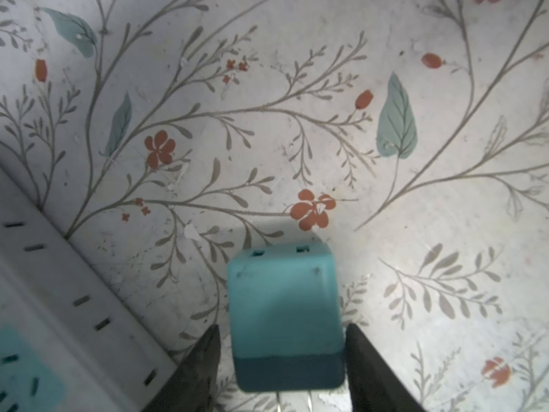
Estimate the camera's range to the surface at x=381, y=142. (in cm) -> Maybe 10 cm.
What's the distance to the surface at x=233, y=62 from the camera position? (in cm) -> 10 cm or so.
Checking: how far is the surface at x=38, y=327 from my camera right now? (in cm) -> The surface at x=38, y=327 sits about 9 cm away.
So is the surface at x=167, y=133 further from the camera than 20 cm, would you say? -> no
what is distance of the surface at x=284, y=100 to the camera
(in cm) -> 10 cm, roughly.
how about the surface at x=162, y=142, is it farther than 6 cm from the camera -> yes
